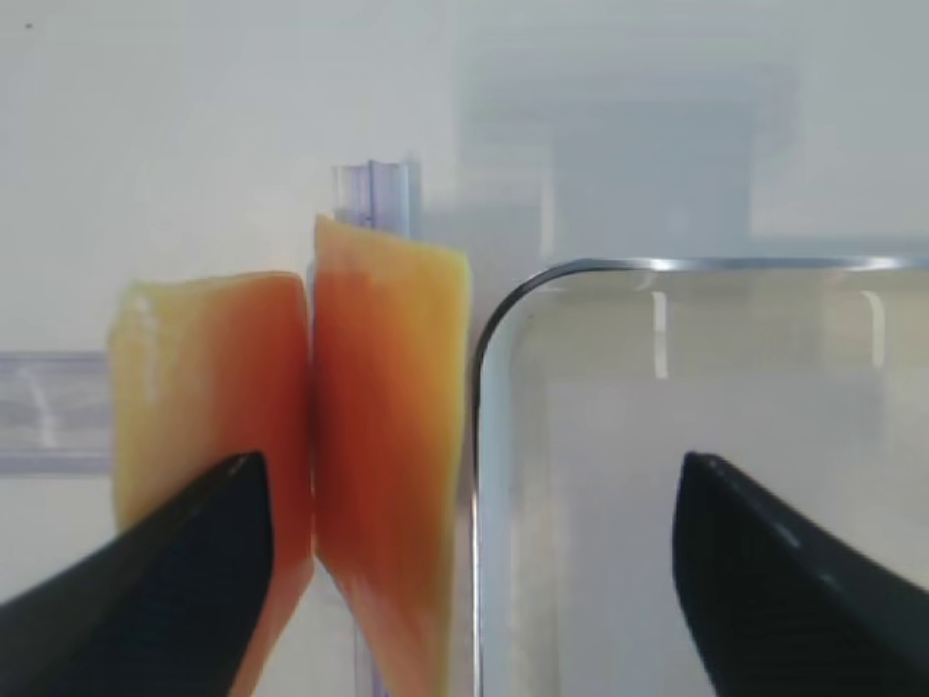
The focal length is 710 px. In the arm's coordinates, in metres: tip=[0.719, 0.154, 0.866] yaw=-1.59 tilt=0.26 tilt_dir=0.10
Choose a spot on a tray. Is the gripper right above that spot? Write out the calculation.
Tray: at (501, 311)
Where the gripper would land: (472, 481)
Gap right in the image ≈ 0.007 m
Gap up in the image ≈ 0.021 m
Image right, in the arm's axes = (cos(yaw), sin(yaw)) = (cos(-1.59), sin(-1.59)) = (-0.019, -1.000)
Image up, in the arm's axes = (-sin(yaw), cos(yaw)) = (1.000, -0.019)
Move = gap right × image right + gap up × image up = 0.007 × (-0.019, -1.000) + 0.021 × (1.000, -0.019) = (0.021, -0.007) m
New position = tip + move = (0.719, 0.154) + (0.021, -0.007) = (0.740, 0.147) m
Distance to move = √(0.021² + (-0.007)²) = 0.022 m
Lined up (within 0.02 m)? 0.022 ≥ 0.02, so no
